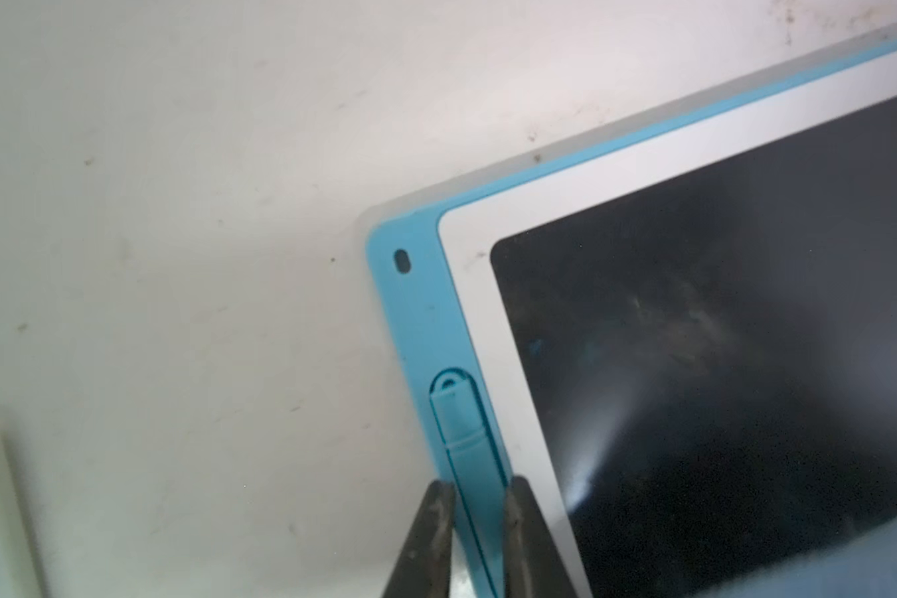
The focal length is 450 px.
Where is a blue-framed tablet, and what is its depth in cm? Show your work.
Position in the image: (684, 305)
Edge pixels: (734, 83), (884, 518)
Size in pixels = √((884 - 734)² + (518 - 83)²) = 460 px
True size ≈ 9.4 cm
Distance = focal length · true size / size in pixels = 450 · 9.4 / 460 = 9.2 cm
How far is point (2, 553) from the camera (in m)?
0.09
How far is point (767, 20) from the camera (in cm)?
9.4
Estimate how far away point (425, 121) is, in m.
0.09
